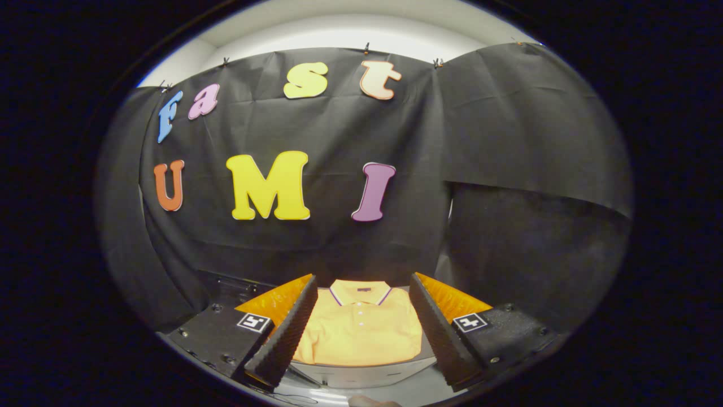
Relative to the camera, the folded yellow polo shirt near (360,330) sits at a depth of 29.1 centimeters.
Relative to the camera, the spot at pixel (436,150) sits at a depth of 68.3 centimeters.
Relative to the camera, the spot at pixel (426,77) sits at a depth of 63.7 centimeters.
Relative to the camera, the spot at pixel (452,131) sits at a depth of 62.5 centimeters.
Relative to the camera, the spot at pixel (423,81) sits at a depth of 64.1 centimeters.
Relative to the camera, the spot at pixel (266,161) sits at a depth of 62.3 centimeters.
